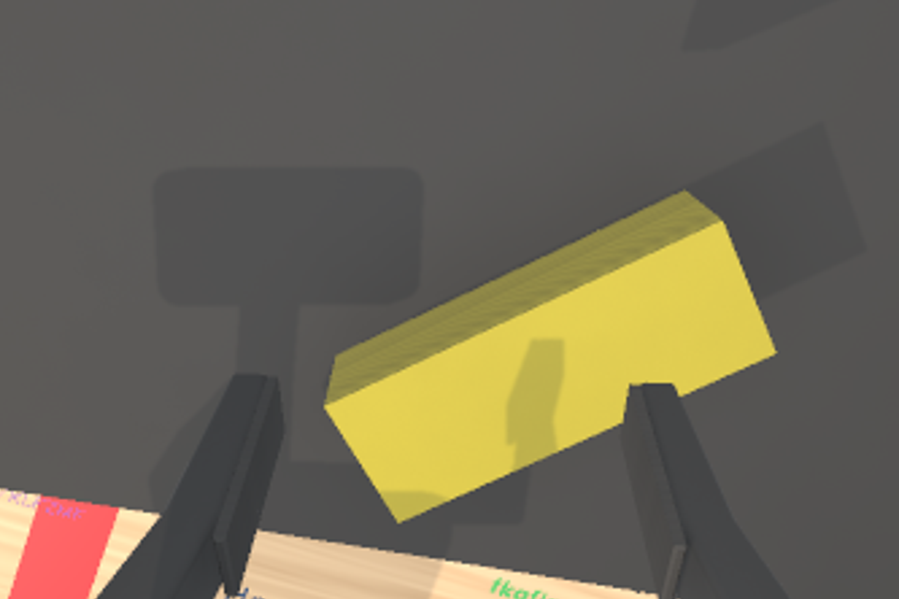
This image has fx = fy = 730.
Prompt: how far ahead along the gripper direction is the block
Report lengths in cm. A rough figure will do.
Response: 5

Prompt: Work out how far left or right the block is from the claw. Report lengths in cm. A rough figure will do. Positive means right.
Response: 2

